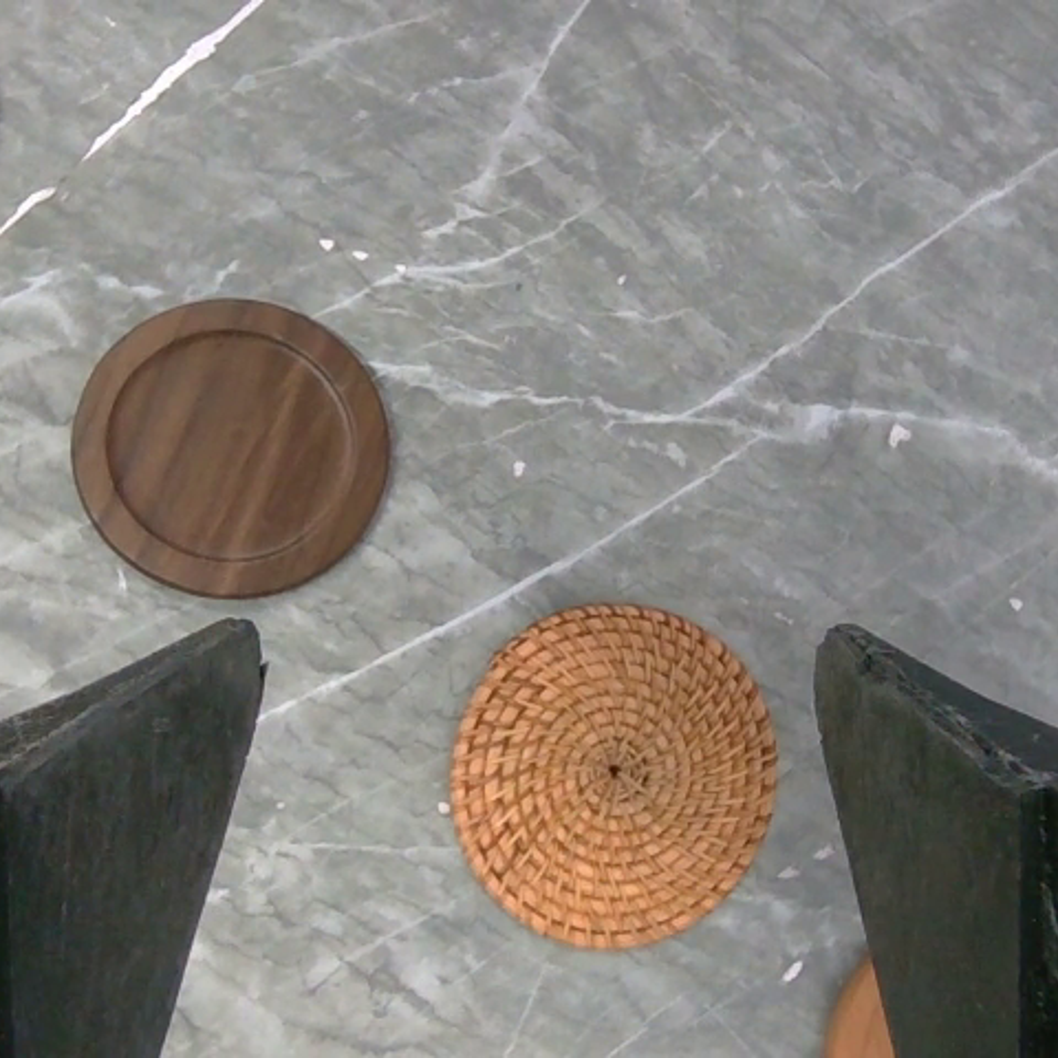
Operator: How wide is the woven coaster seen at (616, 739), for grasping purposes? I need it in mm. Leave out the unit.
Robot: 105
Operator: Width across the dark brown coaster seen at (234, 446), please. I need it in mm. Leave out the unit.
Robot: 89
